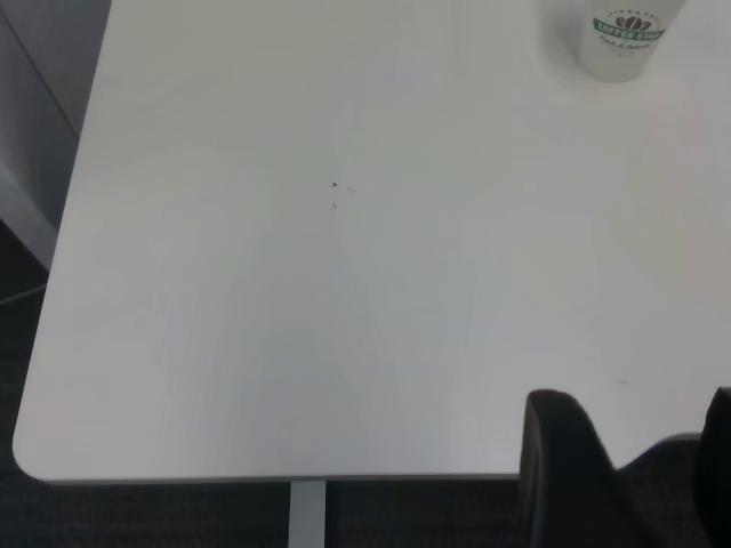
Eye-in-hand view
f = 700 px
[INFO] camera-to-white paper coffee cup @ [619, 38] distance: 58 cm
